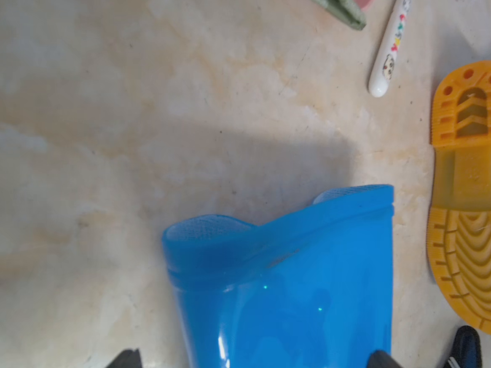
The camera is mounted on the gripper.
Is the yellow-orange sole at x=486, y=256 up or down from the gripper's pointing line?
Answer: Down
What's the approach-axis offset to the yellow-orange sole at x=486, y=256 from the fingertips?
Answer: 136 mm
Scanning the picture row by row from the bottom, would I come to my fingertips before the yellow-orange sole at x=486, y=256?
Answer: Yes
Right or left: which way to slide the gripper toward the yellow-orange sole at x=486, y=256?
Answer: Right
